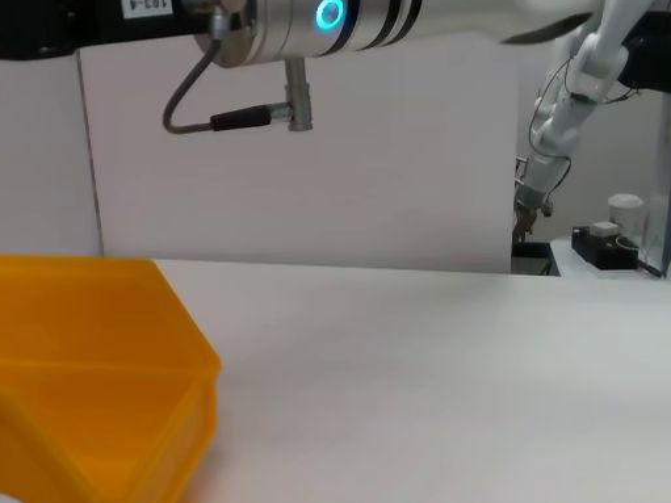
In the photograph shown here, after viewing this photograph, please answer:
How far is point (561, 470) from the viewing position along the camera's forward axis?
44.8 cm

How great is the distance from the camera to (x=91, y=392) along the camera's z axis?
454mm

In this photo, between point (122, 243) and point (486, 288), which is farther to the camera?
point (122, 243)

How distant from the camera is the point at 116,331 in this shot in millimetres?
442

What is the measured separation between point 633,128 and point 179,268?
7.017ft

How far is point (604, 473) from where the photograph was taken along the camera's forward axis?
17.55 inches

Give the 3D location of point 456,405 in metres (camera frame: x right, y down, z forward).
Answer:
(0.078, 0.099, 0.517)

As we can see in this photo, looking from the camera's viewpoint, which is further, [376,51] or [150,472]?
[376,51]

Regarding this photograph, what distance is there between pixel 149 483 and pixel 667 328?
0.428 meters

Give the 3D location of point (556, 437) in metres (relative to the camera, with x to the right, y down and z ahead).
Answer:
(0.132, 0.111, 0.479)

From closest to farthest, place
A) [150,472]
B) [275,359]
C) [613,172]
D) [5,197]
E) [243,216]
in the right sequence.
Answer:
[150,472] < [275,359] < [5,197] < [243,216] < [613,172]

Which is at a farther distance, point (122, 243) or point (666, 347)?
point (122, 243)

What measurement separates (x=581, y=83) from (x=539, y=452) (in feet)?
4.961

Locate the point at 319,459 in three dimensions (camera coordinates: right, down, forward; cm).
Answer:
(-0.9, 12.0, 46.7)

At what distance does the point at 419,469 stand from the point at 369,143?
1.177 feet

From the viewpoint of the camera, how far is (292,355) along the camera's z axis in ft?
1.935

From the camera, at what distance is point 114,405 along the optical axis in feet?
1.486

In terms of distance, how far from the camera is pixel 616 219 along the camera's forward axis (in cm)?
230.4

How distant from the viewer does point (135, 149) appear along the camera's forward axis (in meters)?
0.775

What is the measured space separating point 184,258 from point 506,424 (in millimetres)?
414

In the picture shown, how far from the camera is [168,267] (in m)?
0.773

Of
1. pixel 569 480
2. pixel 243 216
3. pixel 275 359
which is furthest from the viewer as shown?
pixel 243 216

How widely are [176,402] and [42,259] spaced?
106 millimetres
